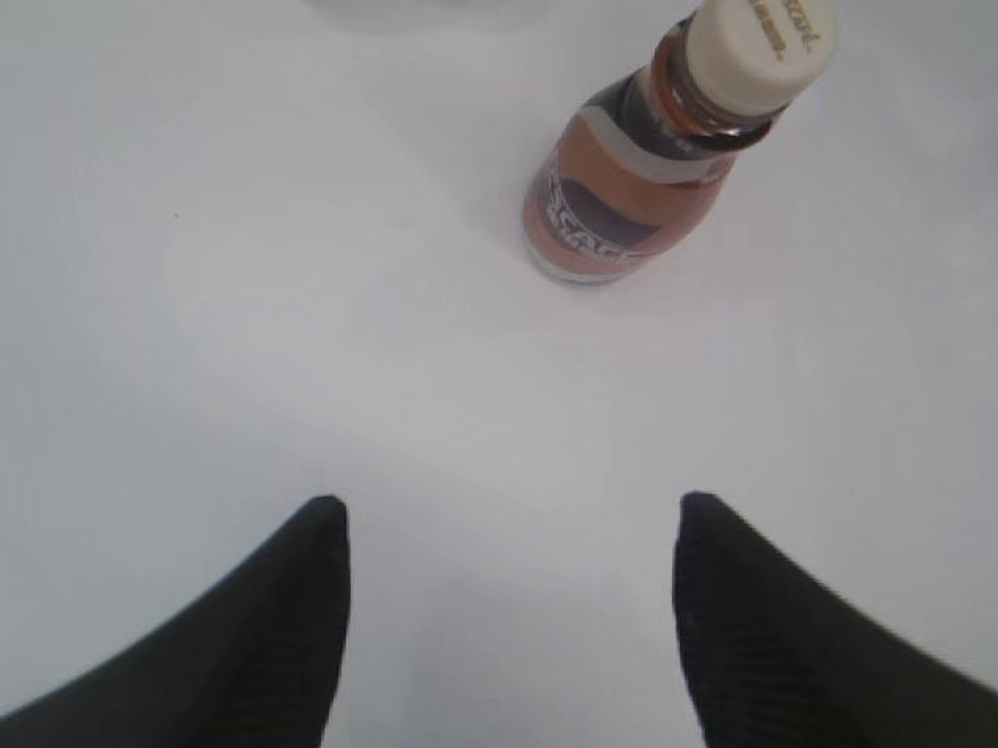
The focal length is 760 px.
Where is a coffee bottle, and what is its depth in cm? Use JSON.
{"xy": [657, 148], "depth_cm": 21.3}
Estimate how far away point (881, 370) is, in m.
0.35
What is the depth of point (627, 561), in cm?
31.4
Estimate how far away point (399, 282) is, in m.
0.31
